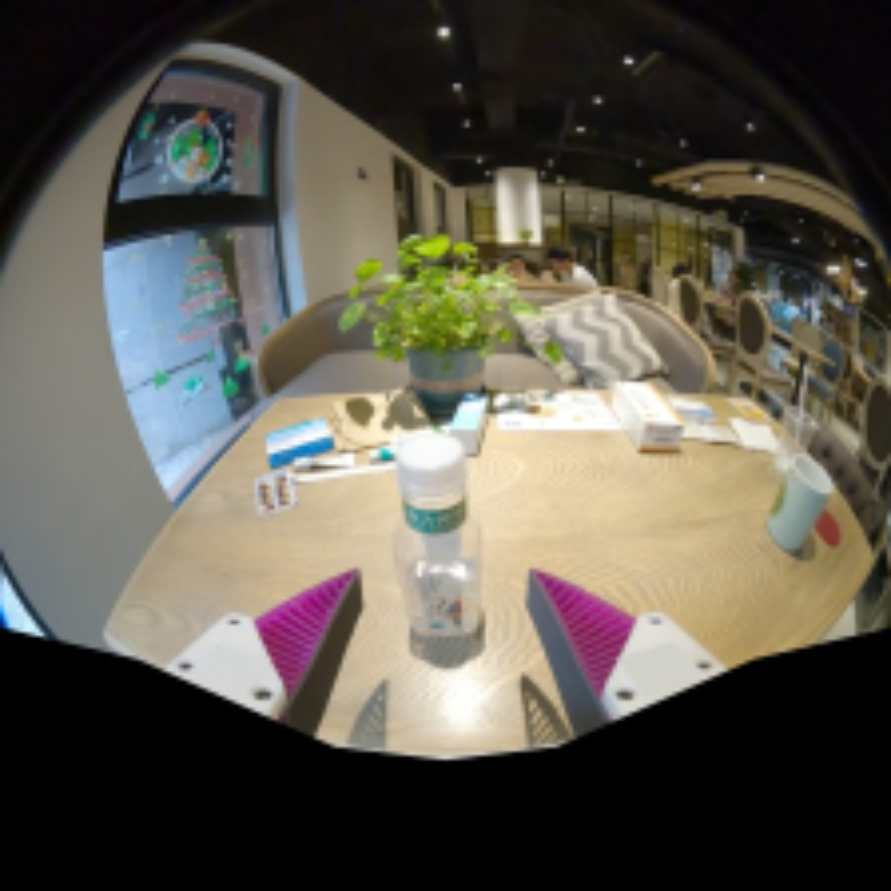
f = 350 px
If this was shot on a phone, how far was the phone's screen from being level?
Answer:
59°
